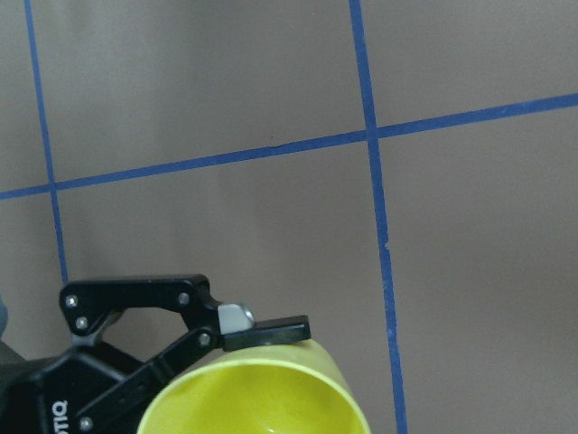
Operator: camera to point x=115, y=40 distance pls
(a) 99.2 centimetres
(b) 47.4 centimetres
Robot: b
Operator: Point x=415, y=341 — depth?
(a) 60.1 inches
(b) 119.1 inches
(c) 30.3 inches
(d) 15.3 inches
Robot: d
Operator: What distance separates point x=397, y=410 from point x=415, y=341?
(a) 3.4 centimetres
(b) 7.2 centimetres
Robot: b
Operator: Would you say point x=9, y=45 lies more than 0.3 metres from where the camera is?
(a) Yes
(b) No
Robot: a
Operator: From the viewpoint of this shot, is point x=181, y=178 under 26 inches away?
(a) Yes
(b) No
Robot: a
